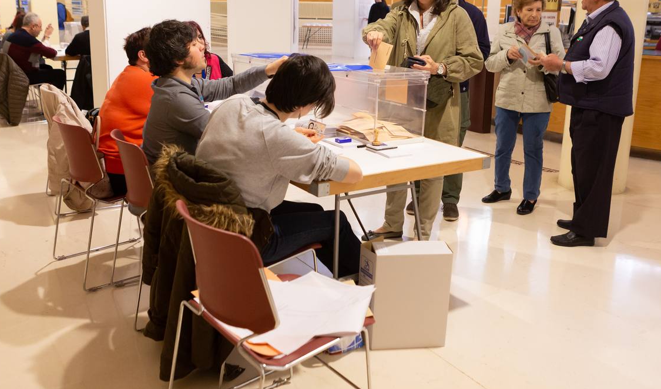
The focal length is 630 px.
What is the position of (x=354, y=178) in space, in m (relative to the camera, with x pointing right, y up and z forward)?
(0.09, 0.06, 2.27)

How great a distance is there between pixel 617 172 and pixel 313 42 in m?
13.9

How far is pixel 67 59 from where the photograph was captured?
6931 millimetres

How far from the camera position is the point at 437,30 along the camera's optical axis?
3.34m

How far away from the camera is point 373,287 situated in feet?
6.22

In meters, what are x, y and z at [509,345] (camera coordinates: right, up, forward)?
(0.76, -0.63, 2.68)

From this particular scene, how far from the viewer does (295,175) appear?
2.12 meters

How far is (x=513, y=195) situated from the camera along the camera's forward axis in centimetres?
477

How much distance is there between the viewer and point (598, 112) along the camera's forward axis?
3.50 meters

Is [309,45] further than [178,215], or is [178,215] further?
[309,45]

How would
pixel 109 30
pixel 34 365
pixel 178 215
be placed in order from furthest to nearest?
pixel 109 30, pixel 34 365, pixel 178 215

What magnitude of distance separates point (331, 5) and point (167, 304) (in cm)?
1896

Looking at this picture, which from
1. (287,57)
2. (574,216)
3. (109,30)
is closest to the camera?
(287,57)

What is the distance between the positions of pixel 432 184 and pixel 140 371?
184cm

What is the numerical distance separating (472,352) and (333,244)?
0.73 meters

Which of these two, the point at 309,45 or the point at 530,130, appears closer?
the point at 530,130

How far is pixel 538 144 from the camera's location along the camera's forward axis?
4293 millimetres

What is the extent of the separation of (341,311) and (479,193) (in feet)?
10.4

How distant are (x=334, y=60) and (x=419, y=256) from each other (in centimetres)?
1081

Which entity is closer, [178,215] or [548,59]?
[178,215]

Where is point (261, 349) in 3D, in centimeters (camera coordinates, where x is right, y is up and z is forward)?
(-19, -42, 171)

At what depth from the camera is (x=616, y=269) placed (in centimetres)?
348

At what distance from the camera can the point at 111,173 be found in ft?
10.7
